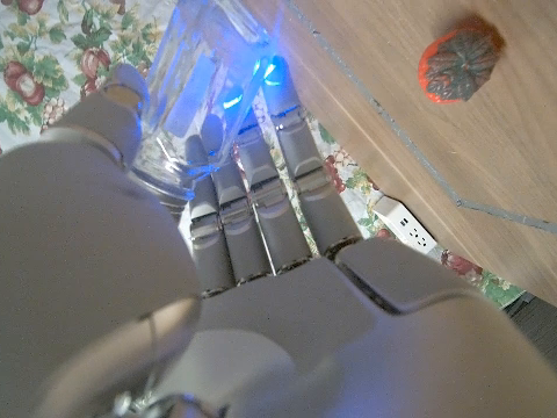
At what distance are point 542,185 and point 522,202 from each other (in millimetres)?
46

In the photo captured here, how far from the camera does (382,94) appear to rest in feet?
1.089

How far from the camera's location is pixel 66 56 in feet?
1.681

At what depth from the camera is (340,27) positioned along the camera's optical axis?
28.8 centimetres

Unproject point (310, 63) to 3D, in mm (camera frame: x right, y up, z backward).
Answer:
(46, 203, -408)

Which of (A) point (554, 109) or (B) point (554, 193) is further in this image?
(B) point (554, 193)

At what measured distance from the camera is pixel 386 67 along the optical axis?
28.7 cm

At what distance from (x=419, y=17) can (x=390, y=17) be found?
2.8cm

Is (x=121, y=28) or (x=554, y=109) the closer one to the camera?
(x=554, y=109)

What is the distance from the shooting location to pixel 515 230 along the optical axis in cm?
35.3

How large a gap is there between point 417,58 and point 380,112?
0.125 meters

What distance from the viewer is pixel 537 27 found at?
16.5 cm

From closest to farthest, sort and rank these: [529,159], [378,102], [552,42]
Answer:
[552,42], [529,159], [378,102]

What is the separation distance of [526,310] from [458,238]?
158.0 cm

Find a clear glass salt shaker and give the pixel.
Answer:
(194, 87)

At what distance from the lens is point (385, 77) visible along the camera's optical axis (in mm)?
301

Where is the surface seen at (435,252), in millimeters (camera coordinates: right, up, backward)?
(388, -101, -706)

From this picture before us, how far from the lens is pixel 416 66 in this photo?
0.840 feet
